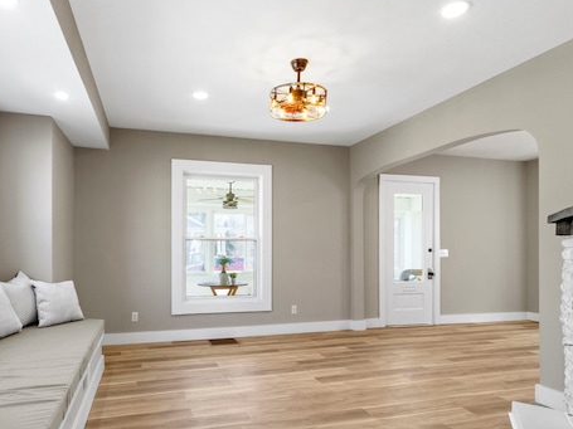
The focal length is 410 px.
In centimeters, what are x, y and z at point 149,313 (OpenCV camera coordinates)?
(-169, 123, 481)

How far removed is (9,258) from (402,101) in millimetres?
3961

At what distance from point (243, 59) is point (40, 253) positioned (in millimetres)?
2503

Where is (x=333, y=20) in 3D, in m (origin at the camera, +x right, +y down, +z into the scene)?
(0.28, -1.20, 2.62)

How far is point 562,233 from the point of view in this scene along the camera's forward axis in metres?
2.47

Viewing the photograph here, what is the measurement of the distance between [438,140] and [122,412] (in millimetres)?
3657

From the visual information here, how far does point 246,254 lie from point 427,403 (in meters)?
3.02

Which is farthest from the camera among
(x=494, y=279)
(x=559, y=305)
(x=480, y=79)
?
(x=494, y=279)

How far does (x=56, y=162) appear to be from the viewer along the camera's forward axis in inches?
148

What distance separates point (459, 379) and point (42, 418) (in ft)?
11.0

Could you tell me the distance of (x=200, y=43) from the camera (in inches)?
113

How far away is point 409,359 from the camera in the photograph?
14.0ft

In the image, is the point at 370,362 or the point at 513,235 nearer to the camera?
the point at 370,362

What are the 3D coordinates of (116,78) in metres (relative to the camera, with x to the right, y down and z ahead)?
(-1.45, -1.15, 3.39)

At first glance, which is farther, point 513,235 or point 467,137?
point 513,235

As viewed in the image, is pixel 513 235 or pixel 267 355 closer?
pixel 267 355

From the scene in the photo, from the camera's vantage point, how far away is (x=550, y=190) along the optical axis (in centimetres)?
306

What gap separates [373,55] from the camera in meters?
3.13

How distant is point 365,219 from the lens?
600 centimetres

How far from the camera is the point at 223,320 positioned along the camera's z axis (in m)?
5.14

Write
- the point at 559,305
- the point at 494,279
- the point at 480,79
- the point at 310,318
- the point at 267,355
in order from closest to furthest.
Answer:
1. the point at 559,305
2. the point at 480,79
3. the point at 267,355
4. the point at 310,318
5. the point at 494,279

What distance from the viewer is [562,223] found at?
2.48 meters

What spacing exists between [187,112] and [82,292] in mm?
2442
